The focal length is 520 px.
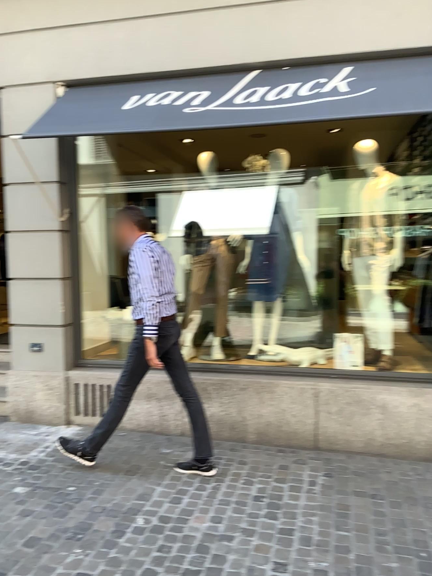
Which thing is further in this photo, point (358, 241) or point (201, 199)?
point (201, 199)

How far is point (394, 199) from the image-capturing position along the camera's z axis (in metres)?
4.30

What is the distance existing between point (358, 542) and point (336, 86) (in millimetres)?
2876

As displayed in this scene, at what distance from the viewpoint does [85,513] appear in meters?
3.04

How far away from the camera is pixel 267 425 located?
162 inches

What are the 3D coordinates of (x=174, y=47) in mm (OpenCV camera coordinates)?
(-327, -1874, 4115)

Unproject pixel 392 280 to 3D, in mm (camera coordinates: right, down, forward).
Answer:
(1444, -61, 4317)

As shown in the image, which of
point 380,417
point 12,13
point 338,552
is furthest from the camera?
point 12,13

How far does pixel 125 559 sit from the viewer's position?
2.59 m

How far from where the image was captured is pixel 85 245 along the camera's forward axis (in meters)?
4.96

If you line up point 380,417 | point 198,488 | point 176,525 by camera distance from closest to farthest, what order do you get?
point 176,525 → point 198,488 → point 380,417

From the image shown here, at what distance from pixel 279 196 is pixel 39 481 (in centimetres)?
294

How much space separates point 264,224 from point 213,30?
161 cm

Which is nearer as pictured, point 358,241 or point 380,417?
point 380,417

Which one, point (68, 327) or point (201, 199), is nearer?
point (68, 327)

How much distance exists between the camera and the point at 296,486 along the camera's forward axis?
3.39 m

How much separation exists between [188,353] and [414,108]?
2714 millimetres

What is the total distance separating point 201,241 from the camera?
15.7 feet

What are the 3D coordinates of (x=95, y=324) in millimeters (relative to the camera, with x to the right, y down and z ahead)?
(-1143, 348, 4965)

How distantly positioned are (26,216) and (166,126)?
1.65 m

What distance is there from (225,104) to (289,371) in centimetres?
208

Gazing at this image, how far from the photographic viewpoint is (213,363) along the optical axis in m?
4.41

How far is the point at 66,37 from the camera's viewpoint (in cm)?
429
